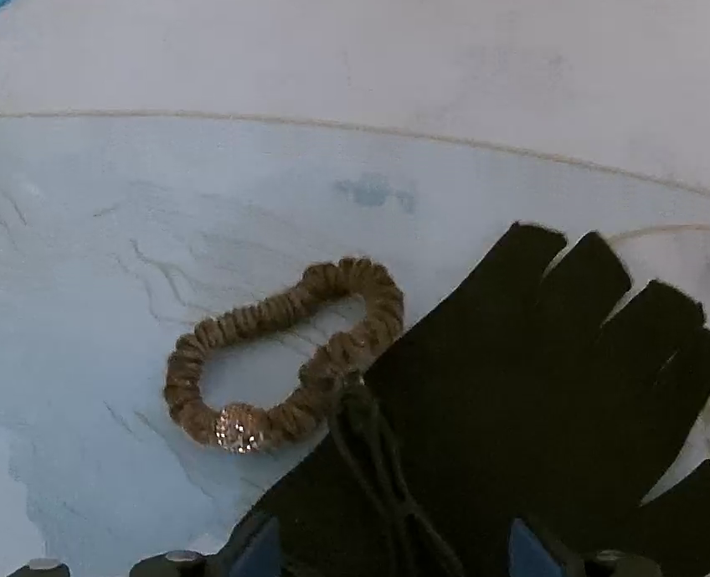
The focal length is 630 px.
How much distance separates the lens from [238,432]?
17.7cm

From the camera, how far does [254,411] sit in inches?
7.12

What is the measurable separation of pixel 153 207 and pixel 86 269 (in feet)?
0.128

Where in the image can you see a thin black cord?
[401, 539]

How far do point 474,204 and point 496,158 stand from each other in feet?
0.106

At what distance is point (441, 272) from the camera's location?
8.92 inches

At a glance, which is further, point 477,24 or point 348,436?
point 477,24

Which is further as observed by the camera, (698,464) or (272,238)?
(272,238)

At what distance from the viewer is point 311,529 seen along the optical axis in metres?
0.167

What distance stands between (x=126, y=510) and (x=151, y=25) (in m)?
0.302

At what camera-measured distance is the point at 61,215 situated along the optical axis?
0.255 meters

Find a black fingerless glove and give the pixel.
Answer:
(533,402)

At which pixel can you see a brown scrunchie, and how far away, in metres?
(285, 355), 0.205 metres

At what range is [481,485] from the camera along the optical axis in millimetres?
172

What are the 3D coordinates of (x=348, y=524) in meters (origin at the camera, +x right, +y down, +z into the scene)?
(-0.002, 0.066, 0.167)

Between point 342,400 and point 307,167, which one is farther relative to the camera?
point 307,167

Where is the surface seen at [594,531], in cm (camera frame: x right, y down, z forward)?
(7.0, 6.9, 16.2)

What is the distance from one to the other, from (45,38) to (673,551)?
447mm

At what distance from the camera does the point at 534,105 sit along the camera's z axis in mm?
289

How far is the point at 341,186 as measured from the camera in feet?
0.837
